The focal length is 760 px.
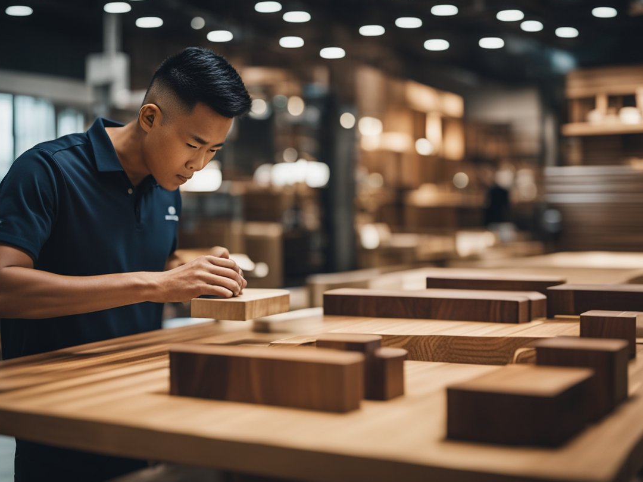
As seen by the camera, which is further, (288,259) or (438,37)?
(288,259)

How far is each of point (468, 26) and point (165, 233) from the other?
13.2 feet

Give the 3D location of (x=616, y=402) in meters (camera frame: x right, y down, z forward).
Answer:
(0.37, 0.20, 0.96)

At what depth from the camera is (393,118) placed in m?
10.3

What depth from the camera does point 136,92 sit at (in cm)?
1129

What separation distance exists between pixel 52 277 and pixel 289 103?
1197 cm

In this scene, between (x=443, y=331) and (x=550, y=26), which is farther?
(x=550, y=26)

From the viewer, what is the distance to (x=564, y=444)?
796mm

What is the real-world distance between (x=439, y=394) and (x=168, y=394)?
0.37m

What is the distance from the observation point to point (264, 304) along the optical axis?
58.3 inches

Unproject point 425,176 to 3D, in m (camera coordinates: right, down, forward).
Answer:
(1.48, -0.92, 10.82)

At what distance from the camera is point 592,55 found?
21.6 feet

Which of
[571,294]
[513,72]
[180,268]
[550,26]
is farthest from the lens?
[513,72]

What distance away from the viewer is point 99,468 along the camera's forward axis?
1568 mm

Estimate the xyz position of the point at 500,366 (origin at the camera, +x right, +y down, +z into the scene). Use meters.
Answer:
(0.32, 0.22, 1.35)

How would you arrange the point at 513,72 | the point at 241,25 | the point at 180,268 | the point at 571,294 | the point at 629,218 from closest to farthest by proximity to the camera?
the point at 180,268, the point at 571,294, the point at 629,218, the point at 241,25, the point at 513,72

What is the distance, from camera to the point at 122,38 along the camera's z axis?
11.2 m

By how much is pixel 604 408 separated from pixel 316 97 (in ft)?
33.9

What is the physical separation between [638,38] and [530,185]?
7529mm

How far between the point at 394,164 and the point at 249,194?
2199 millimetres

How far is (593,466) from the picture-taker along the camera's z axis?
719mm

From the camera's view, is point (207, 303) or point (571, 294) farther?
point (571, 294)

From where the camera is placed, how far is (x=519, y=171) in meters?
14.2
